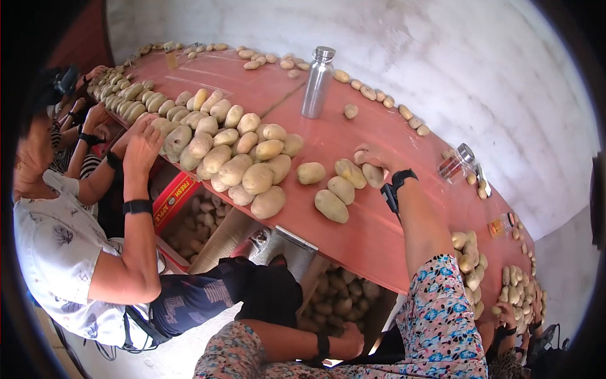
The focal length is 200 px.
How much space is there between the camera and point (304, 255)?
81.1 centimetres

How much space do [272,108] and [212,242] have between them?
1.588 feet

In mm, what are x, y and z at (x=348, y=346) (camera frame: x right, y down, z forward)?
(76, 290, 304)

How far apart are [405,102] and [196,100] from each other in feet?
2.84

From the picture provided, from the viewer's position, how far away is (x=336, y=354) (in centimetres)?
28.4

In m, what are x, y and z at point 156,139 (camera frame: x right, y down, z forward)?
(-0.310, -0.125, 0.285)

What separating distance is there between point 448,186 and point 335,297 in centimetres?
61.5

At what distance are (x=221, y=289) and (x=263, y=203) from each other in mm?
202

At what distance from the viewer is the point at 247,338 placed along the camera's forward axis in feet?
0.78

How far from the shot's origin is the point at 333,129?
0.62 metres

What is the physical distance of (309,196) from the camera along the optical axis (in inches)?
19.08

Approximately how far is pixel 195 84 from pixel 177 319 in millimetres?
889

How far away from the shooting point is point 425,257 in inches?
10.13

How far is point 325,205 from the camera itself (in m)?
0.44

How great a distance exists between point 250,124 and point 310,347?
0.51 metres

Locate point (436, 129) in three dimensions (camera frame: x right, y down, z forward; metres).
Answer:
(0.617, -0.352, 0.762)

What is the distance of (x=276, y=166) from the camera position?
1.414 feet

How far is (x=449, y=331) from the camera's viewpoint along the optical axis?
0.14 metres
